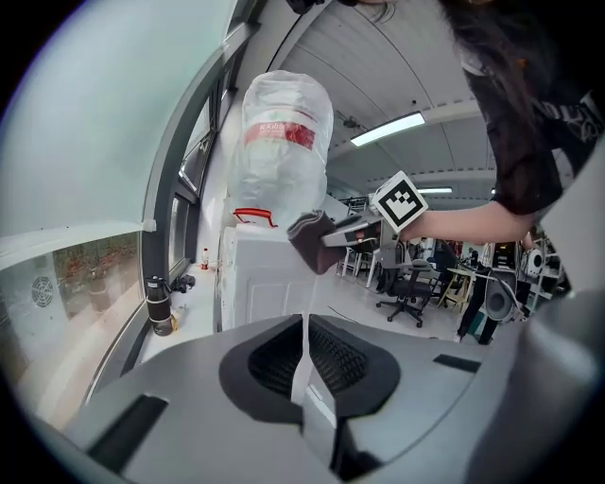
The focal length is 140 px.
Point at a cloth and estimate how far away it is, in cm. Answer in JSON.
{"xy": [310, 241], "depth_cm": 26.9}
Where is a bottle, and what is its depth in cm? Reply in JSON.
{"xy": [283, 142], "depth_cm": 28.5}
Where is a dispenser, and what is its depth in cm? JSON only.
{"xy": [259, 274], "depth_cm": 26.9}
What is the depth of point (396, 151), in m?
2.35
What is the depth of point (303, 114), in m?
0.29
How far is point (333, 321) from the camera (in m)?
0.10
